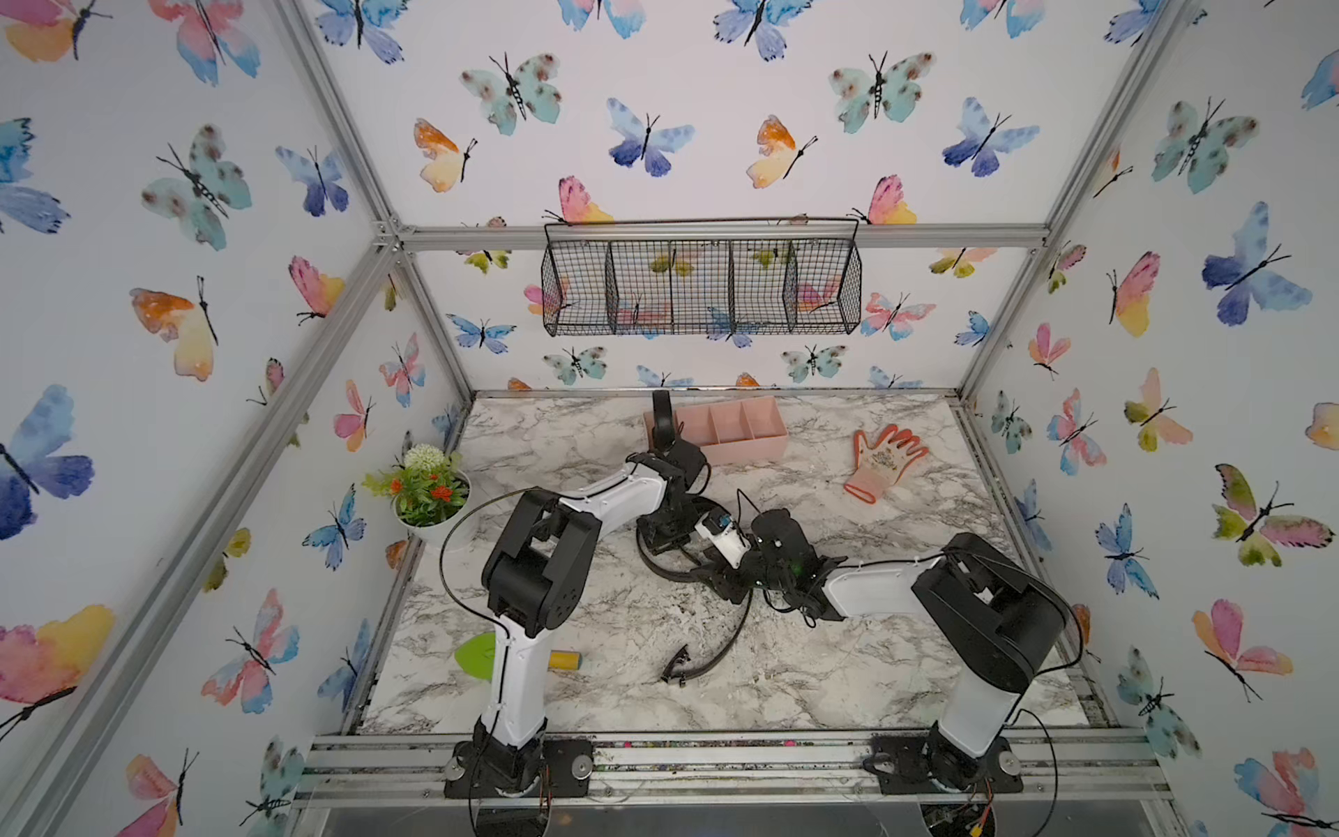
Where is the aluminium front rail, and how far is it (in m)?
(339, 769), 0.762 m
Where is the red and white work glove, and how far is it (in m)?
(878, 465), 1.091 m
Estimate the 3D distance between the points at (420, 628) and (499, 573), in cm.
46.0
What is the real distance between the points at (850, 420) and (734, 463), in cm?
29.3
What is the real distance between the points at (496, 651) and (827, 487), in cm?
70.3
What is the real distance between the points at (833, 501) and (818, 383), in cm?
33.5
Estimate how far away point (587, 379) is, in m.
1.26
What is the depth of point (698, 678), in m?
0.83
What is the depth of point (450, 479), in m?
0.91
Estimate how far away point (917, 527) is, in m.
1.01
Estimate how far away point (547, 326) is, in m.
0.92
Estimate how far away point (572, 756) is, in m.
0.76
